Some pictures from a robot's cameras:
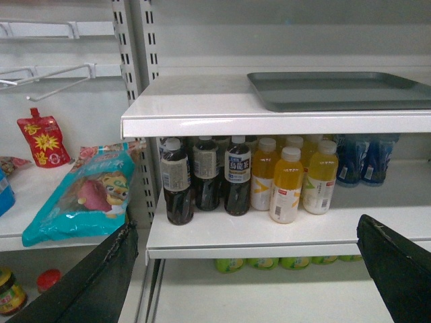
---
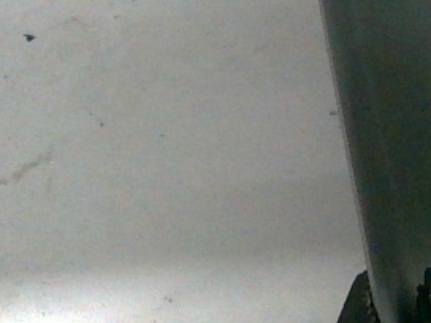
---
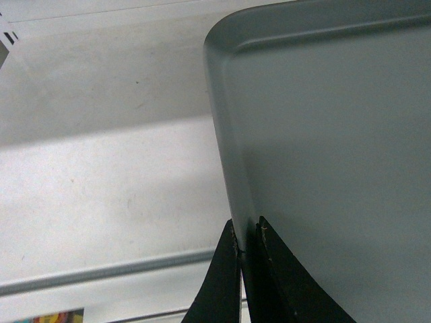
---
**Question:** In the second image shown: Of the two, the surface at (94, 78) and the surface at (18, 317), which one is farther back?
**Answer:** the surface at (94, 78)

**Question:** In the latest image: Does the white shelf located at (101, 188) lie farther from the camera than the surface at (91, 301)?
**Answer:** yep

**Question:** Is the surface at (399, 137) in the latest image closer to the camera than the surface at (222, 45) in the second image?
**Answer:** yep

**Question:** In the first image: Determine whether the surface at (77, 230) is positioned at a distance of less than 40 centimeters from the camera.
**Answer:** nope

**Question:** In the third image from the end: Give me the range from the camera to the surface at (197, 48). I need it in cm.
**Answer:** 72.9 centimeters

